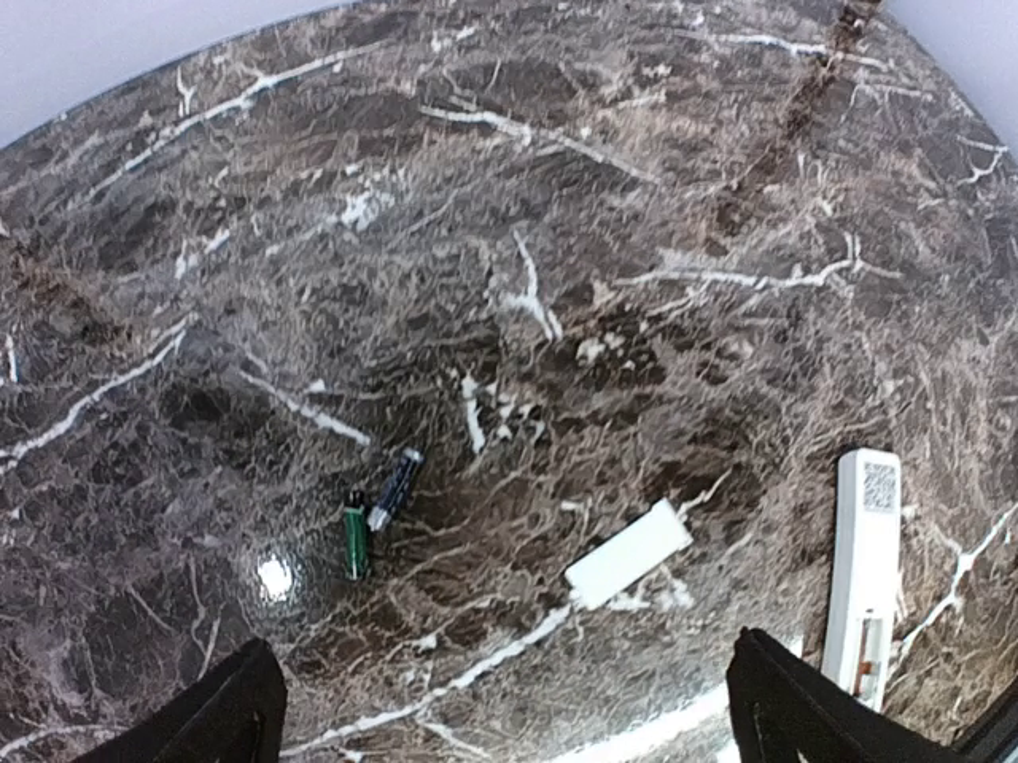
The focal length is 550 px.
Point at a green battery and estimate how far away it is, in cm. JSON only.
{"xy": [355, 525], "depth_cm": 24.5}
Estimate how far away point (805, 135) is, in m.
0.356
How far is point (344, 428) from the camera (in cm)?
26.8
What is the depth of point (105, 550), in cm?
23.9
